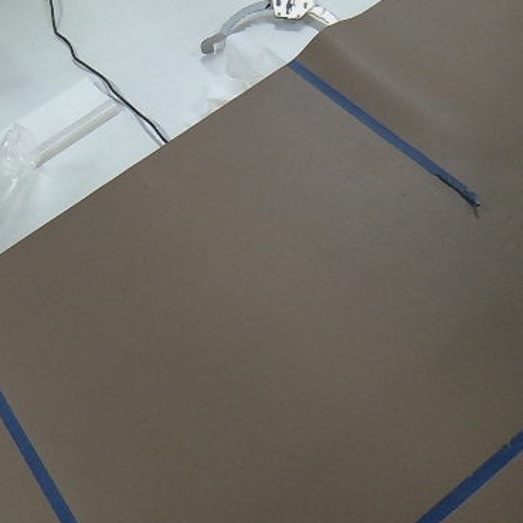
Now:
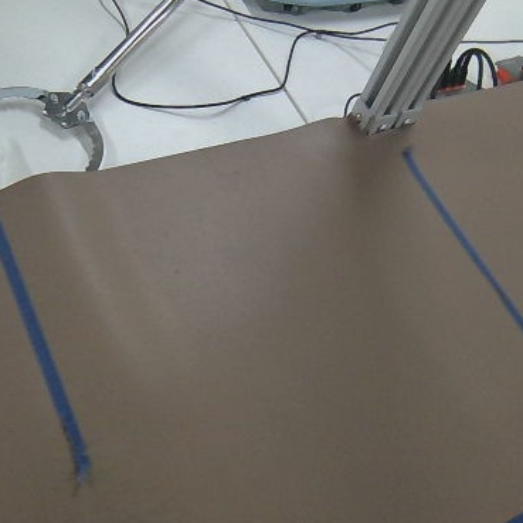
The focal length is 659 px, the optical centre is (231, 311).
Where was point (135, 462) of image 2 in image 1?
[509, 184]
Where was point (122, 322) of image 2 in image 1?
[443, 100]
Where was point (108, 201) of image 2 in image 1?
[384, 27]
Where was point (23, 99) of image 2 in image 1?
[254, 15]
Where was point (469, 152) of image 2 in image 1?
out of view
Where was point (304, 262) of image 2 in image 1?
out of view
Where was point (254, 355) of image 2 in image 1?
out of view
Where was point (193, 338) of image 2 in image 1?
[505, 90]
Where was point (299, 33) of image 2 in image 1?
out of view
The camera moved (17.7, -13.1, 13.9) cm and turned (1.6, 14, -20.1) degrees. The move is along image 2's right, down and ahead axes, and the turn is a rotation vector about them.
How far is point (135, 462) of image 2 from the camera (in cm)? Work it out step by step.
Same point in image 1: (509, 184)
Lens distortion: small
Corrected for the turn = (509, 184) rotated by (-1.6, -14, 20.1) degrees = (357, 280)
Disparity in x = 357 − 135 = 222 px
Pixels from centre = 357 − 231 = 126 px
Depth = (focal length × move right − pixels from centre × move ahead) / disparity = (659 × 17.7 − 126 × 13.9) / 222 = (11664.3 − 1751.4) / 222 = 9912.9 / 222 = 44.7 cm
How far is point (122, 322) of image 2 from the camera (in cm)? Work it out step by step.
Same point in image 1: (443, 100)
Lens distortion: small
Corrected for the turn = (443, 100) rotated by (-1.6, -14, 20.1) degrees = (329, 184)
Disparity in x = 329 − 122 = 207 px
Pixels from centre = 329 − 231 = 98 px
Depth = (focal length × move right − pixels from centre × move ahead) / disparity = (659 × 17.7 − 98 × 13.9) / 207 = (11664.3 − 1362.2) / 207 = 10302.1 / 207 = 49.8 cm
